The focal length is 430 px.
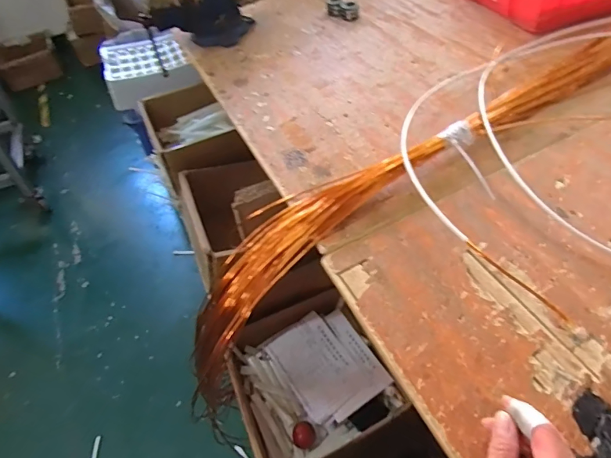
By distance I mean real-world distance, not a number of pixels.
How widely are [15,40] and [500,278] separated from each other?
2.634m

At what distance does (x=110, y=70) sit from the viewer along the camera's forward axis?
146.8 cm

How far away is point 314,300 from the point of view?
1.015 meters

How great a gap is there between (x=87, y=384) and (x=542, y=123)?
1.329m

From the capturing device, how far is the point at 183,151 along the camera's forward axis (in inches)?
41.56

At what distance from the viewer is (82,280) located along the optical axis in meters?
1.498

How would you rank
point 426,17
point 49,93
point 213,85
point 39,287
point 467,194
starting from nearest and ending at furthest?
point 467,194 → point 213,85 → point 426,17 → point 39,287 → point 49,93

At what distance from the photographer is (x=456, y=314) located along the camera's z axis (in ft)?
1.629

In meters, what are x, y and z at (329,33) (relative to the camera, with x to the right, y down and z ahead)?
(0.055, -0.454, 0.973)

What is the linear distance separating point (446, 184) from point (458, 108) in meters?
0.218

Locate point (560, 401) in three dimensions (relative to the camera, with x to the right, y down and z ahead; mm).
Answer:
(248, 167, 428)

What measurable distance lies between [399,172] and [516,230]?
0.564 feet

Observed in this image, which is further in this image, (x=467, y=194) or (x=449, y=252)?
(x=467, y=194)

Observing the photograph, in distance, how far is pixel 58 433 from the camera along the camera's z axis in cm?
120.8

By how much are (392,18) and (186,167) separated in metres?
0.621

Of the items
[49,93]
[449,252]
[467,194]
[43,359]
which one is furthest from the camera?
[49,93]

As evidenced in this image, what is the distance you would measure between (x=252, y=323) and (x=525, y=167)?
2.155ft

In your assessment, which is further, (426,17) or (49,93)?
(49,93)

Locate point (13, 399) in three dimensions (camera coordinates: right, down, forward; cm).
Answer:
(-82.3, 47.7, 126.2)

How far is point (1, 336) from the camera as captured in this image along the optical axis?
1.388 meters

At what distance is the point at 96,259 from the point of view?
5.102ft

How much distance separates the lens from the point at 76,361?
52.26 inches

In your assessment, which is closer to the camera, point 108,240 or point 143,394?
point 143,394
